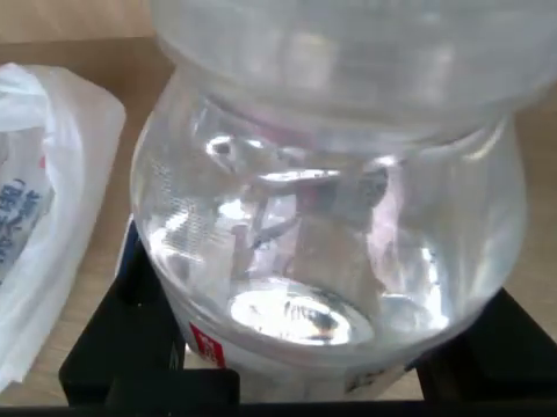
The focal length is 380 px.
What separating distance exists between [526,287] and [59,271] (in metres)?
0.43

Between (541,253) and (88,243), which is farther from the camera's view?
(88,243)

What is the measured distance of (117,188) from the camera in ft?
1.43

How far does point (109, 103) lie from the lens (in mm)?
423

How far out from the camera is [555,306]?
317mm

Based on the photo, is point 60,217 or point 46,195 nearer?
point 60,217

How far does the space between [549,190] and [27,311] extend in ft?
1.63

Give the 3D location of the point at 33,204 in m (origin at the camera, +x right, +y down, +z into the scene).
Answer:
(-0.300, -0.005, 0.441)

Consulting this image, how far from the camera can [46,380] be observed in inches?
13.80

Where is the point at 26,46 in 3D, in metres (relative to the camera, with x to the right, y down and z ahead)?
(-0.393, -0.253, 0.559)

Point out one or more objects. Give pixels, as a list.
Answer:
- bottle (324, 232)

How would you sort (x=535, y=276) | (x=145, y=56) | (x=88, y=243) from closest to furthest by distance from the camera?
(x=535, y=276) < (x=88, y=243) < (x=145, y=56)

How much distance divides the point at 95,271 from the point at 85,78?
287mm

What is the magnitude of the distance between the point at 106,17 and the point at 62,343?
41.7 centimetres

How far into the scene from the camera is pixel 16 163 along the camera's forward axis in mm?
441

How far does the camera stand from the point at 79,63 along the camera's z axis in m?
0.53

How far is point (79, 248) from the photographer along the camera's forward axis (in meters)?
0.38

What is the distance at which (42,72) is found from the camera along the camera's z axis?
15.57 inches
